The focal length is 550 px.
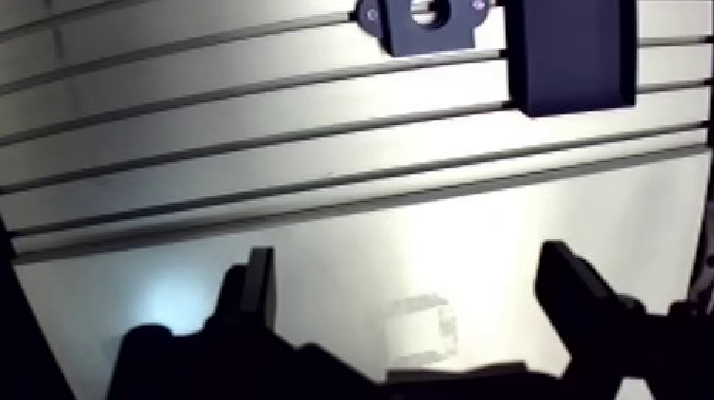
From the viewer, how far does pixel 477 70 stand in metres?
0.487

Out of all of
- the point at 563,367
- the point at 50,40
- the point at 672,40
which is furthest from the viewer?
the point at 563,367

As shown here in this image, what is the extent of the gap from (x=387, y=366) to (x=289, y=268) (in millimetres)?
174

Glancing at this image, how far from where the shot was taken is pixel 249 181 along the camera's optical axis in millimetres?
502

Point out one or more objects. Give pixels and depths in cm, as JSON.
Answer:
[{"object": "dark rectangular tray", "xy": [565, 56], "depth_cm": 48.5}, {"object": "dark housing block", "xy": [424, 10], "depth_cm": 46.0}]

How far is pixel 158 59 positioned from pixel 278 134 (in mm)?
129

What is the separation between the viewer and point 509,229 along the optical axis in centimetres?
55.0

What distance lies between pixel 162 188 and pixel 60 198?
10.9 centimetres

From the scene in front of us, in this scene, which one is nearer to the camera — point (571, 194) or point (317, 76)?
point (317, 76)

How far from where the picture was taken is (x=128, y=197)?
0.492 m

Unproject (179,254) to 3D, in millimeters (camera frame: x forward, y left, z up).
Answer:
(509, 171, -53)

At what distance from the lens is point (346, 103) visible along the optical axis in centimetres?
48.5

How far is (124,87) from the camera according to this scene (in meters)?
0.450

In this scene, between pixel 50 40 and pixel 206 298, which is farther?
pixel 206 298

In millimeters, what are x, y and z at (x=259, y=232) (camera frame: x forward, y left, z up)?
(511, 92, -31)

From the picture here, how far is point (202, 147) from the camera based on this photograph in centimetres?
48.9

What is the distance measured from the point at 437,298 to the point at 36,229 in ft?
1.411

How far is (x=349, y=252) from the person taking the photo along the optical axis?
53.4 cm
